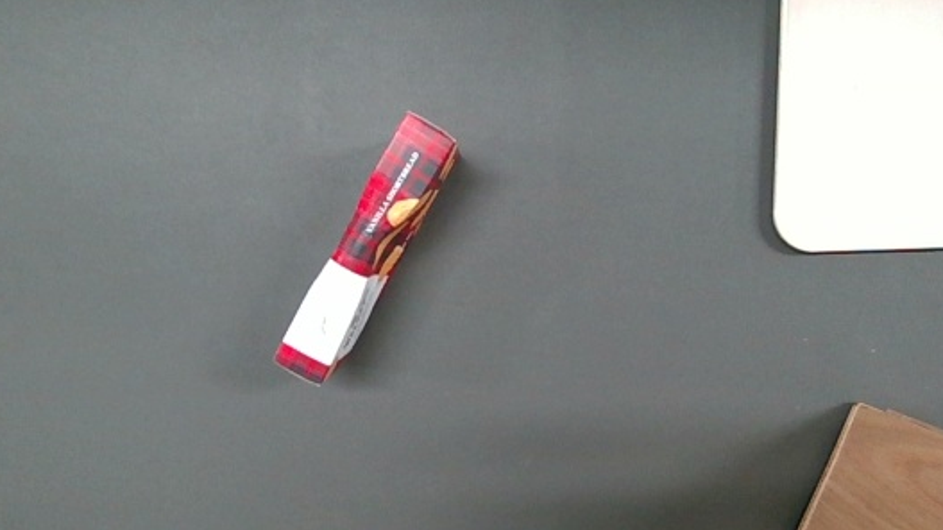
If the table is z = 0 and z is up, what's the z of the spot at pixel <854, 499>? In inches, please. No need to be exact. Measured up from the table, the spot at pixel <854, 499> is at 2 inches.
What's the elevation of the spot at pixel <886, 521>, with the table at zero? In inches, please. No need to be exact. Relative to the table, the height of the spot at pixel <886, 521> is 4 inches.
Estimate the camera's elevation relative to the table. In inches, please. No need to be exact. The lens's height over the table is 24 inches.
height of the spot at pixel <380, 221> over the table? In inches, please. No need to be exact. Measured up from the table, the spot at pixel <380, 221> is at 4 inches.
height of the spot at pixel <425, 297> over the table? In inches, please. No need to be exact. Relative to the table, the height of the spot at pixel <425, 297> is 0 inches.
